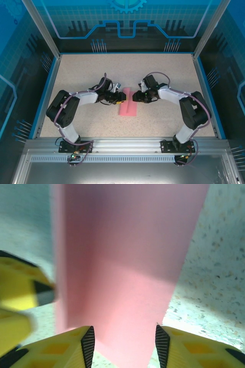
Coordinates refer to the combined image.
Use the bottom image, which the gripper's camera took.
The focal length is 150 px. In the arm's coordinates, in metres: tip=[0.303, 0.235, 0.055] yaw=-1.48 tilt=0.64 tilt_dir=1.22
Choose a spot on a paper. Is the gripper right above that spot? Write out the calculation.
Paper: at (122, 260)
Spot straight below the gripper: (154, 308)
Offset right in the image ≈ -0.032 m
Offset up in the image ≈ 0.040 m
Image right, in the arm's axes = (cos(yaw), sin(yaw)) = (cos(-1.48), sin(-1.48)) = (0.091, -0.996)
Image up, in the arm's axes = (-sin(yaw), cos(yaw)) = (0.996, 0.091)
Move = offset right · image right + offset up · image up = -0.032 · (0.091, -0.996) + 0.040 · (0.996, 0.091) = (0.037, 0.036) m
Goal = tip + move = (0.303, 0.235) + (0.037, 0.036) = (0.340, 0.271) m
Distance to move = √(0.037² + 0.036²) = 0.052 m
Lined up (within 0.02 m)? 0.052 ≥ 0.02, so no
